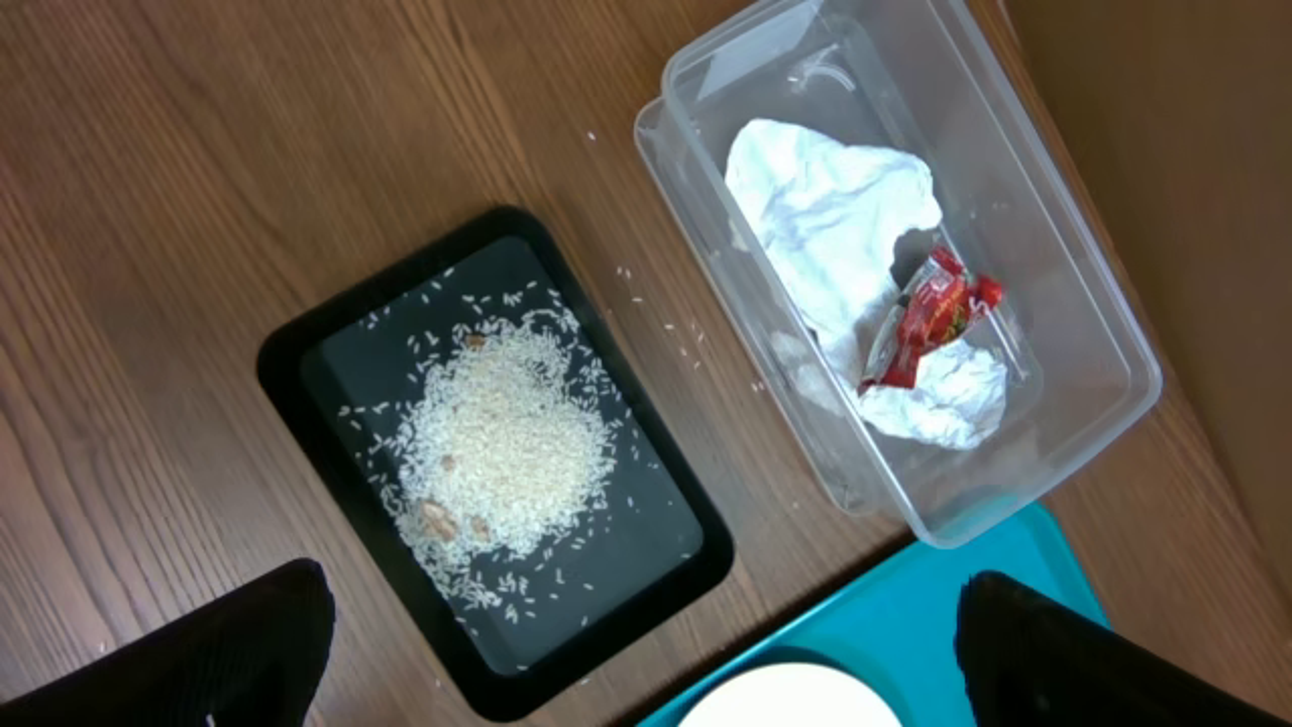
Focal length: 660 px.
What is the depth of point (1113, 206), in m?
0.501
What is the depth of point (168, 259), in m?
0.397
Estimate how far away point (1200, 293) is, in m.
0.468
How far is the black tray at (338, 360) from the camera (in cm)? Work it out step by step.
True size: about 28.7 cm
Edge pixels: (381, 273), (622, 647)
Apparent size = sqrt((622 - 381)^2 + (647 - 273)^2) = 445 px
Depth = focal length * true size / apparent size = 660 * 28.7 / 445 = 42.6 cm
